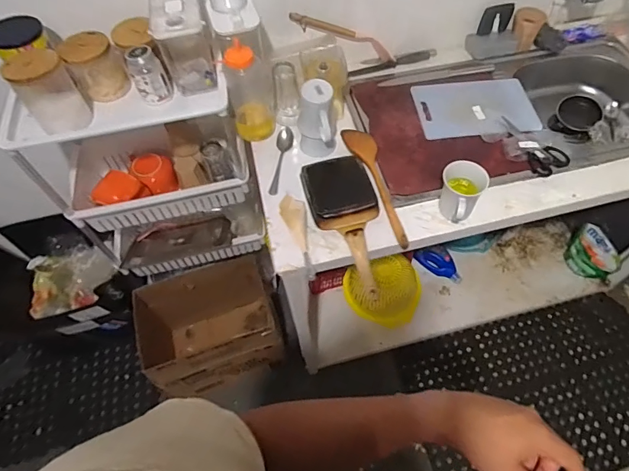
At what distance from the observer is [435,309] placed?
59.22 inches

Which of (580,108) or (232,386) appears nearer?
(580,108)

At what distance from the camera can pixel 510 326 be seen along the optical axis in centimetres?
150.8

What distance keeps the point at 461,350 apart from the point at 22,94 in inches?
56.15

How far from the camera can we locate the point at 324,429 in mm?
442

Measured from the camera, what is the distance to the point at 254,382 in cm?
144.4

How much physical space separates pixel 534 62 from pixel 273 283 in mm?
1065

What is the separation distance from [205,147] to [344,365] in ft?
2.834

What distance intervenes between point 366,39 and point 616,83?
2.356 feet

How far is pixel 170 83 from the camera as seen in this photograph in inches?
36.21

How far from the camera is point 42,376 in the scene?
1530mm

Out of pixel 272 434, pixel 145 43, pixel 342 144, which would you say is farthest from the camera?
pixel 342 144

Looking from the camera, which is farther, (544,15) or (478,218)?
(544,15)

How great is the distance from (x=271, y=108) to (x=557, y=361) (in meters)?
1.291

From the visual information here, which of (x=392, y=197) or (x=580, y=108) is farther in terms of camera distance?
(x=580, y=108)

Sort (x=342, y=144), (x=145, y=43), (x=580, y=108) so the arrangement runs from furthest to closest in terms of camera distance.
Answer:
(x=580, y=108), (x=342, y=144), (x=145, y=43)

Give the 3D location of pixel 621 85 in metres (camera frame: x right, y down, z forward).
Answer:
(0.861, -0.420, 1.095)

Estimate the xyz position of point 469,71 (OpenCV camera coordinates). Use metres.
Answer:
(0.425, -0.450, 1.095)

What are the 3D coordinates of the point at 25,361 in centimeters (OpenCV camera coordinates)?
(-97.3, 42.1, 153.7)

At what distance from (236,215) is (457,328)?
33.46 inches

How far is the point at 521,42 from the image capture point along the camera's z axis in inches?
44.27

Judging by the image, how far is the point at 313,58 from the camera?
0.970m

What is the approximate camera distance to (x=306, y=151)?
1.024m
